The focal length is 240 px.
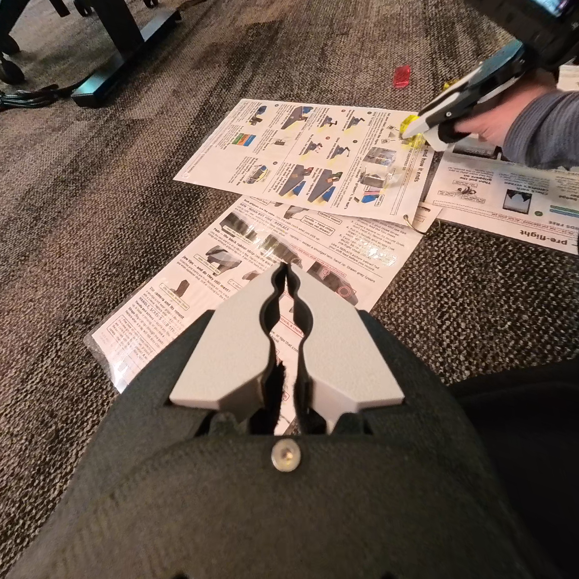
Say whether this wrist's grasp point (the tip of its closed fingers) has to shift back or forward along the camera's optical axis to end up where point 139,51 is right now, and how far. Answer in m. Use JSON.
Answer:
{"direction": "forward", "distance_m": 0.586}

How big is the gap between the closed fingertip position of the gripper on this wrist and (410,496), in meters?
0.122

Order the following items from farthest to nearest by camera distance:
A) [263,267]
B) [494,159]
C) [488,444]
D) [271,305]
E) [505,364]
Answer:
[494,159], [263,267], [505,364], [488,444], [271,305]

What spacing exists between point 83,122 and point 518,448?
1.028 metres

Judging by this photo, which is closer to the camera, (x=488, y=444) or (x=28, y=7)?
(x=488, y=444)

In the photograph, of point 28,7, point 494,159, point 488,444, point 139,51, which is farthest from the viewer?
point 28,7

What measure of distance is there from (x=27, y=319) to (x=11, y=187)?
15.71 inches

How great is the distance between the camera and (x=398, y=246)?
0.327m

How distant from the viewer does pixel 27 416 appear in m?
0.296

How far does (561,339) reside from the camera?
24.9cm

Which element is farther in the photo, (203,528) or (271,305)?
(271,305)

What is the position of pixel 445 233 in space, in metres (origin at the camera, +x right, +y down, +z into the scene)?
(0.209, -0.075, 0.325)

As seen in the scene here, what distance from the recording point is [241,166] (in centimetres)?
45.7

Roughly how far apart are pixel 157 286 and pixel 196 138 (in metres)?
0.360

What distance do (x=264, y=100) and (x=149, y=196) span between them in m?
0.340

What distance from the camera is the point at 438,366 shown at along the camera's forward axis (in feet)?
0.836

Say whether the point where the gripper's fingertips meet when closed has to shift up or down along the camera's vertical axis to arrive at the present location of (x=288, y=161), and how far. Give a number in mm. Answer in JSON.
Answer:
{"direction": "up", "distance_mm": 219}

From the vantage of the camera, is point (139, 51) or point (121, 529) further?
point (139, 51)

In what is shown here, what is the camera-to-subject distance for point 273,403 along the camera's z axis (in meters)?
0.261

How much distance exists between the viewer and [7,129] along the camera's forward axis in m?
0.686

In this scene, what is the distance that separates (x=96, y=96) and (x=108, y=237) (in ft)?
1.671

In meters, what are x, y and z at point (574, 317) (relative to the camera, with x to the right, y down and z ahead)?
(0.300, 0.030, 0.256)

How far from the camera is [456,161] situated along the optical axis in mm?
377

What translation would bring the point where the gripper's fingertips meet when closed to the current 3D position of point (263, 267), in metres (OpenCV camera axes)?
(-0.037, -0.016, 0.194)

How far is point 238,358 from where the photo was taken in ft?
0.249

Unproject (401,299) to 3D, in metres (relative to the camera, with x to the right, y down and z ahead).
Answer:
(0.136, 0.013, 0.293)

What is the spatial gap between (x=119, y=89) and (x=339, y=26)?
64.4cm
